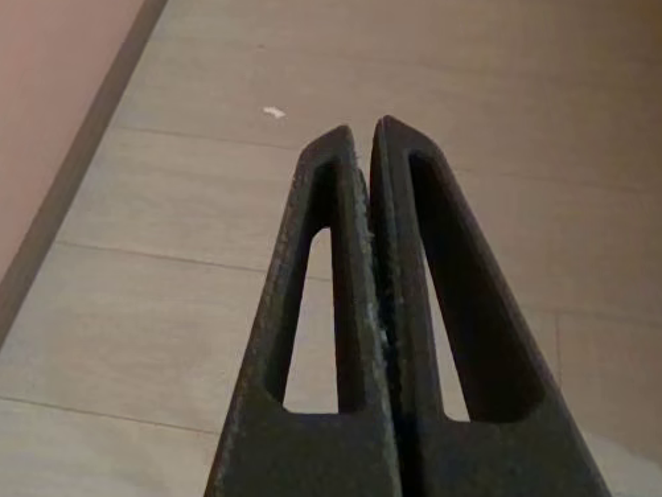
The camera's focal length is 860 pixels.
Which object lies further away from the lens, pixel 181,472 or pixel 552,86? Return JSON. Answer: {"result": "pixel 552,86"}
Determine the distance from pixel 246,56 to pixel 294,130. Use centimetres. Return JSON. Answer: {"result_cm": 16.6}
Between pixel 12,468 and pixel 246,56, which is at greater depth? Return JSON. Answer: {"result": "pixel 246,56"}
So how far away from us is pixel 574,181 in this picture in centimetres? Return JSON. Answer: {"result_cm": 106.8}
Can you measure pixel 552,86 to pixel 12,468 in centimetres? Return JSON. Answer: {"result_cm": 82.4}
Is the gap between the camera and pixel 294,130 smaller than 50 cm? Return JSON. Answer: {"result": false}
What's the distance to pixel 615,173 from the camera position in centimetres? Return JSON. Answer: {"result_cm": 108.1}
